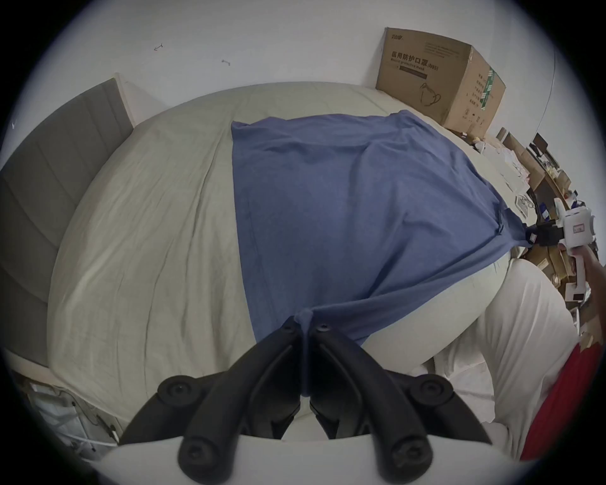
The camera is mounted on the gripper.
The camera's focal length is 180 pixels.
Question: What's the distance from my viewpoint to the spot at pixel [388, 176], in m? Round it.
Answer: Depth: 0.26 metres.

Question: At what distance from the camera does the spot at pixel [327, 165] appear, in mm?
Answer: Around 264 millimetres.

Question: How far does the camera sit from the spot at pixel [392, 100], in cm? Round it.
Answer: It's about 66 centimetres away.

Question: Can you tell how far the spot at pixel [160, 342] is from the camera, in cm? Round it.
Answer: I'd estimate 13 centimetres.

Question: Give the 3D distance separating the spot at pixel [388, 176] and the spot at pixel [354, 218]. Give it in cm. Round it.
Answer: Around 12 centimetres.

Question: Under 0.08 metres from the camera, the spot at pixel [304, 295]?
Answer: no

